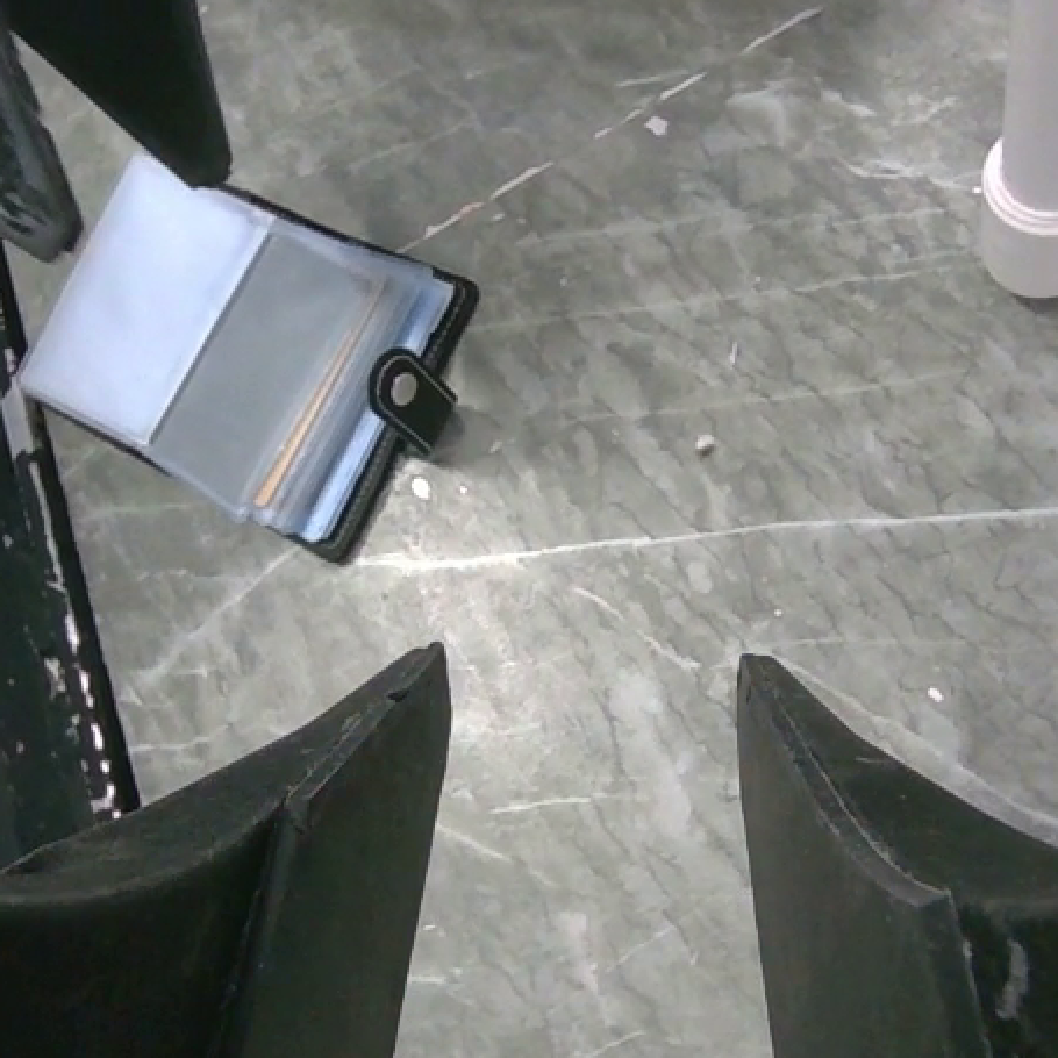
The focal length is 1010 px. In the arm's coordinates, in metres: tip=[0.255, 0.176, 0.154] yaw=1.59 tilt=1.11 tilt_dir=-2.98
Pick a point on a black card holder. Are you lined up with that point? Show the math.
Black card holder: pixel (419, 417)
Going straight down, the gripper lands at: (755, 727)
Error right in the picture ≈ -0.097 m
Error up in the picture ≈ 0.094 m
Picture right, in the arm's axes = (cos(yaw), sin(yaw)) = (cos(1.59), sin(1.59)) = (-0.019, 1.000)
Picture up, in the arm's axes = (-sin(yaw), cos(yaw)) = (-1.000, -0.019)
Move = error right × picture right + error up × picture up = -0.097 × (-0.019, 1.000) + 0.094 × (-1.000, -0.019) = (-0.092, -0.099) m
Goal = tip + move = (0.255, 0.176) + (-0.092, -0.099) = (0.163, 0.077) m
Length of the move = √((-0.092)² + (-0.099)²) = 0.135 m
Lined up (within 0.02 m)? 0.135 ≥ 0.02, so no
